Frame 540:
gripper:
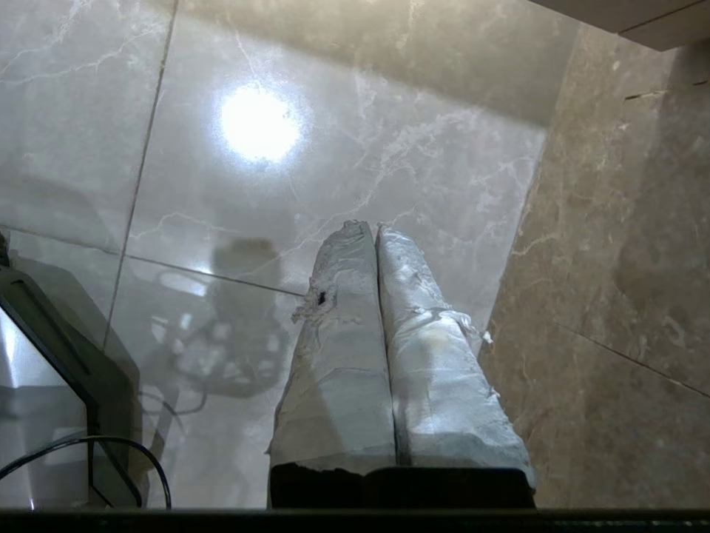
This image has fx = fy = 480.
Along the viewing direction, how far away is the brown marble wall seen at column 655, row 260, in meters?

approximately 0.509 m

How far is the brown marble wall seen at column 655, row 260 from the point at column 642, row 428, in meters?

approximately 0.172 m

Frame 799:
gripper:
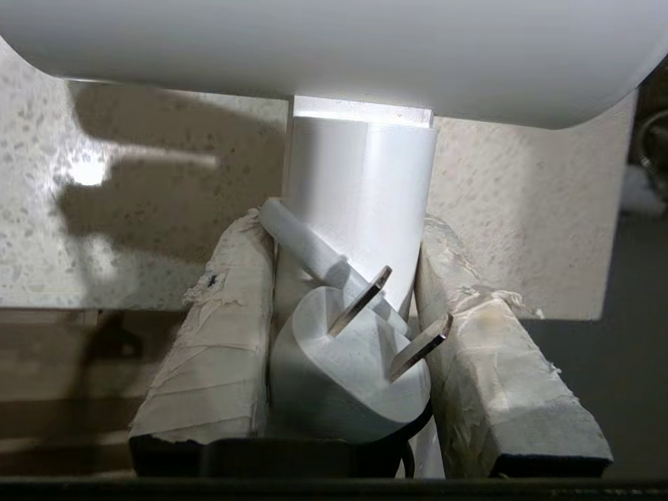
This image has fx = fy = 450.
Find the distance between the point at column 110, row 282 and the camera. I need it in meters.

approximately 0.201 m

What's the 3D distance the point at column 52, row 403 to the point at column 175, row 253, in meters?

approximately 0.090 m

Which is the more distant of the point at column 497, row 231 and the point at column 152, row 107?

the point at column 497, row 231

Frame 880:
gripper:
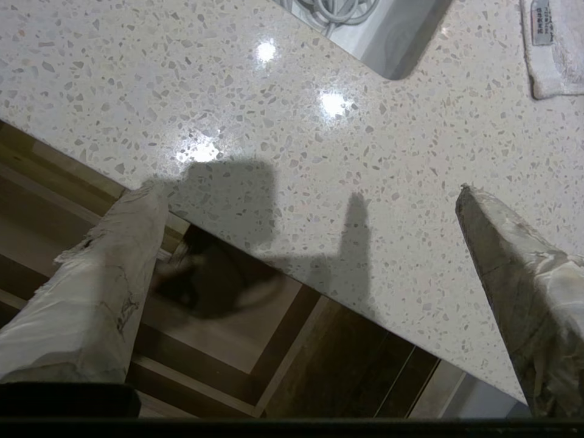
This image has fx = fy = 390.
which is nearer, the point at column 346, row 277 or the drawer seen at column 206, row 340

the point at column 346, row 277

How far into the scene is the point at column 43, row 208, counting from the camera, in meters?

approximately 0.671 m

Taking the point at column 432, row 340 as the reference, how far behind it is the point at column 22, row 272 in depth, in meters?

approximately 0.414 m

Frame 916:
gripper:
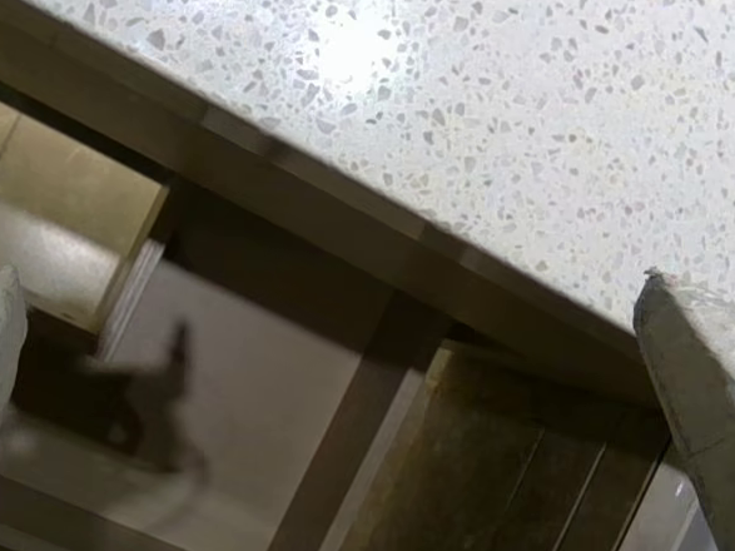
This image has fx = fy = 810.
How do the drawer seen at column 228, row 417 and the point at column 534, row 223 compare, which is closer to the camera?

the point at column 534, row 223

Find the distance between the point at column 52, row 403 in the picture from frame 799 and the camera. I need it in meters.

approximately 0.199 m

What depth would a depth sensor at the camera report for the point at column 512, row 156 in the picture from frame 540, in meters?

approximately 0.773 m

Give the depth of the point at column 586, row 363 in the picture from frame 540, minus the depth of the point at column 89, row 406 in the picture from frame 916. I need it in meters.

-0.137 m

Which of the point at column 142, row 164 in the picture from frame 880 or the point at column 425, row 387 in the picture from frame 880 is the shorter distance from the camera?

the point at column 142, row 164 in the picture from frame 880

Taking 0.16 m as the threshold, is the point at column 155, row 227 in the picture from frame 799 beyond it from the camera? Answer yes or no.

yes

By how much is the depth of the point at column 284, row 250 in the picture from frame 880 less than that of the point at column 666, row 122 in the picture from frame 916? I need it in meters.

0.057 m

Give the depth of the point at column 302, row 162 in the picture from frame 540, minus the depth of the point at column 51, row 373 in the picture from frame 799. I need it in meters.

0.511 m

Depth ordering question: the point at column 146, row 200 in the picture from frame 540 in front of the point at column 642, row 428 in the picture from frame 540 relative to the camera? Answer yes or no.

no

